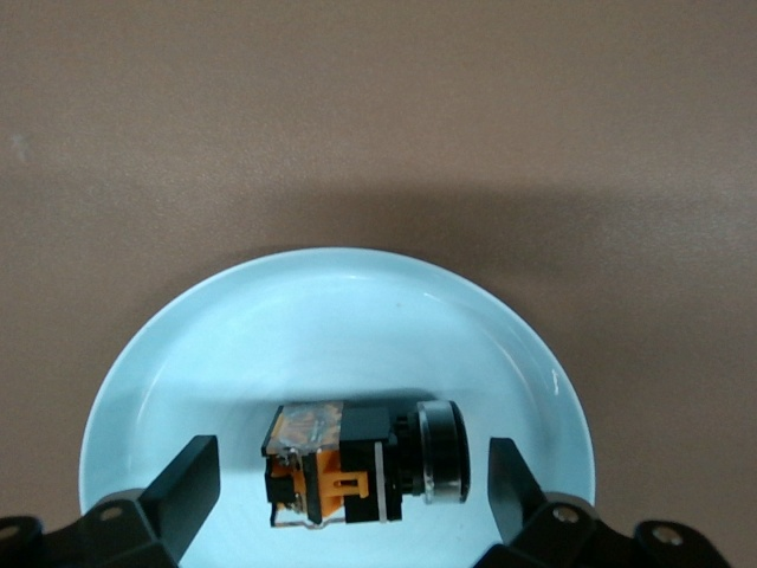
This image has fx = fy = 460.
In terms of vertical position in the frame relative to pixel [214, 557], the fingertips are further up.
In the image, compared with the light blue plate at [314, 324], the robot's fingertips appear lower.
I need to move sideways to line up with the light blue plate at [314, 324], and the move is 0.6 in to the left.
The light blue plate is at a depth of 6.6 in.
